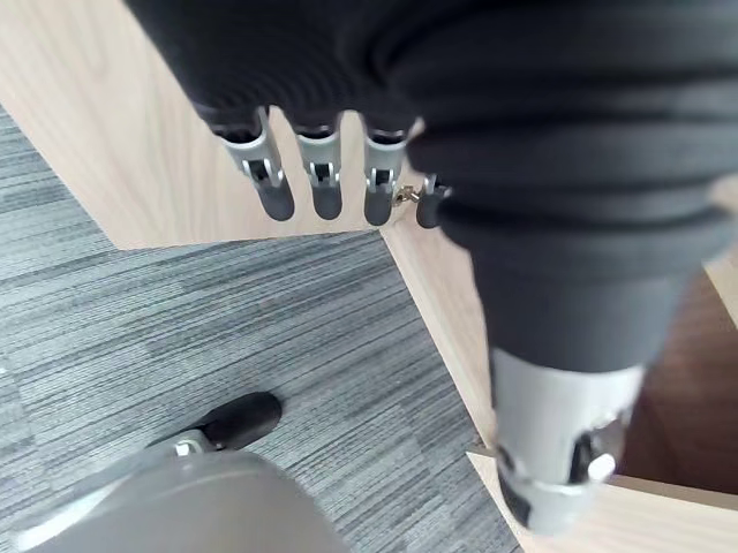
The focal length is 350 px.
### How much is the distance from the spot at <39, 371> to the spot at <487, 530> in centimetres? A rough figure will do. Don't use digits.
seventy-three centimetres

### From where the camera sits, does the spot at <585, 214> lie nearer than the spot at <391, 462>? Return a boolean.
true

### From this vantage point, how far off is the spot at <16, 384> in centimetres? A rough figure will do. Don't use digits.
forty-five centimetres

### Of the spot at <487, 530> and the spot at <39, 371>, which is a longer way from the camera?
the spot at <487, 530>

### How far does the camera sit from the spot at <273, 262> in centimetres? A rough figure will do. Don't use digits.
sixty-one centimetres

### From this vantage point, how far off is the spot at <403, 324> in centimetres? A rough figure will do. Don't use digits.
sixty-six centimetres

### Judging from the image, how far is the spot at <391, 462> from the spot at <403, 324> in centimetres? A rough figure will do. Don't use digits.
twenty-four centimetres

